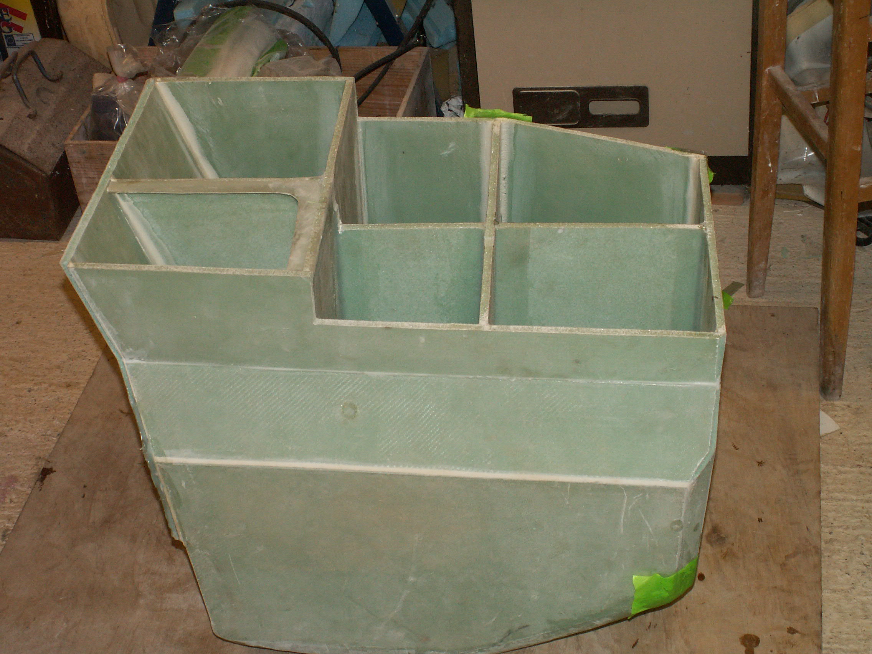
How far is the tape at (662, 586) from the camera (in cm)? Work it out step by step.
Endpoints: (630, 616), (696, 558)
Physical span ≈ 10.4 cm
Span in the image = √((696 - 630)² + (616 - 558)²) = 88 px
Focal length ≈ 1610 px
Depth = focal length × physical span / span in the image = 1610 × 10.4 / 88 = 190.3 cm
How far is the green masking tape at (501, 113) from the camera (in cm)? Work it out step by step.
Endpoints: (464, 111), (532, 118)
Physical span ≈ 8.6 cm
Span in the image = √((532 - 464)² + (118 - 111)²) = 68 px
Depth = focal length × physical span / span in the image = 1610 × 8.6 / 68 = 203.6 cm
